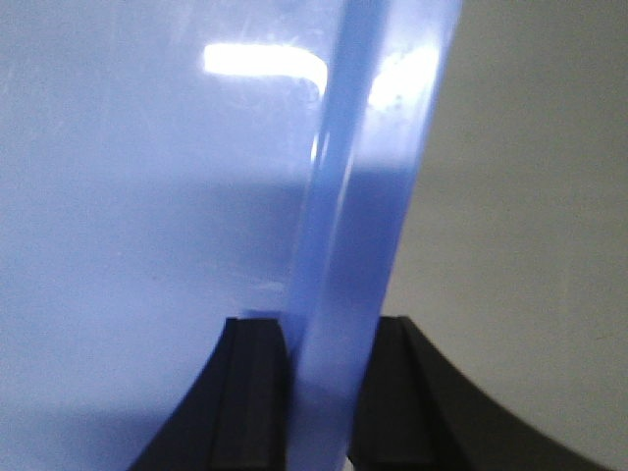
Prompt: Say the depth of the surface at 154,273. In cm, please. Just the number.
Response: 14.6

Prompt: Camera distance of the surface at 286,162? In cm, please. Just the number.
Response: 13.5

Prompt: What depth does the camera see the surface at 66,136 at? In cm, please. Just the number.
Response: 13.9

